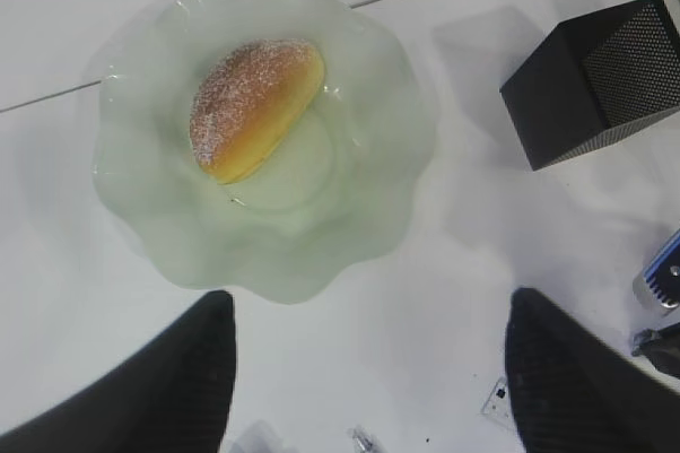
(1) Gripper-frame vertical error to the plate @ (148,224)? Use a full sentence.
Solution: The TCP, moving up or down in gripper coordinates to center on the plate @ (148,224), needs to go 7.8 cm down.
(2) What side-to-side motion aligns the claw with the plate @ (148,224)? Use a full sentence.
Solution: For the fingers to line up with the plate, the hand should shift 13.8 cm to the left.
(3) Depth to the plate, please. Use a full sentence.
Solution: The plate sits 35.1 cm from the camera.
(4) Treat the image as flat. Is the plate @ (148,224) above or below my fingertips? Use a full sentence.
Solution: The plate @ (148,224) appears above the fingertips in the image.
